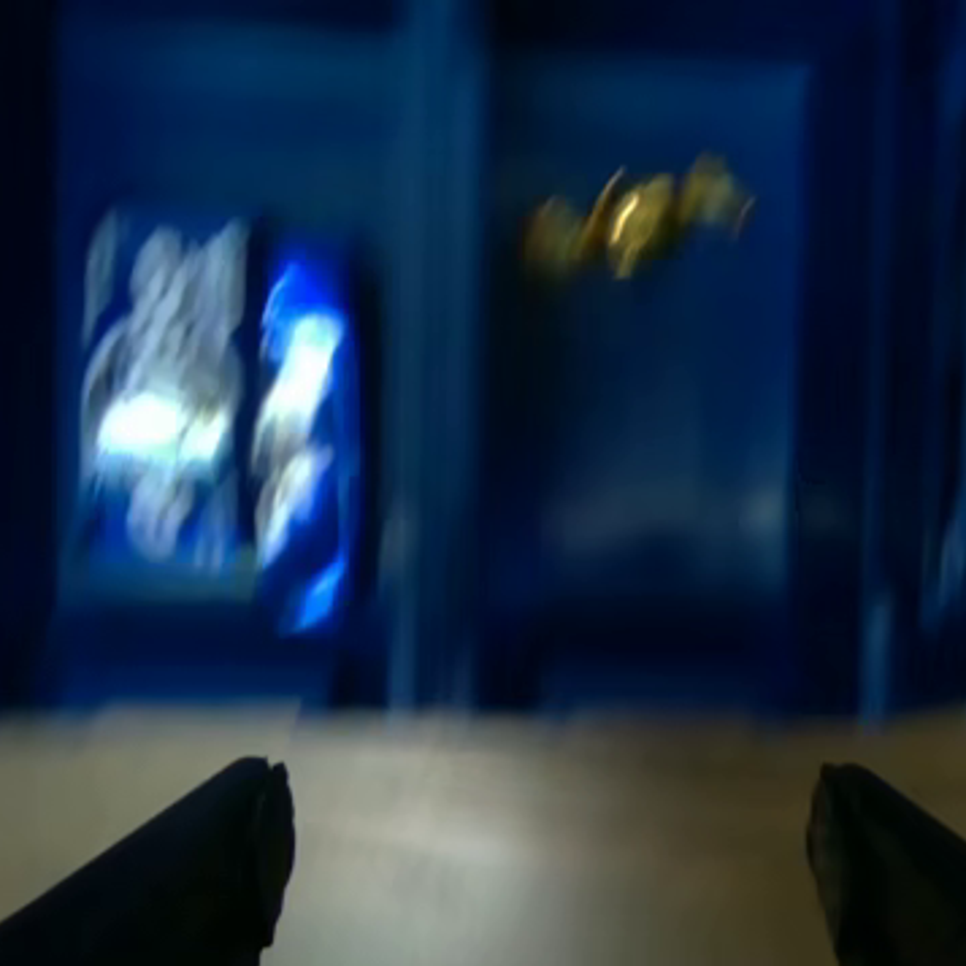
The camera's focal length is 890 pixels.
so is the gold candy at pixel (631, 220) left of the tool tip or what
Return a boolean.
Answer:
False
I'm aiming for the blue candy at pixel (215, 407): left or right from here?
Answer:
Left.
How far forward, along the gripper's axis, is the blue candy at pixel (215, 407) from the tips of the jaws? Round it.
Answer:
0.10 m.
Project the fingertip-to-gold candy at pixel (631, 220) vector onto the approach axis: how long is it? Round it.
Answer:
0.15 m.
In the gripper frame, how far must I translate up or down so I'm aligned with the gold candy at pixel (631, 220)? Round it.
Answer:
Up by 0.03 m.
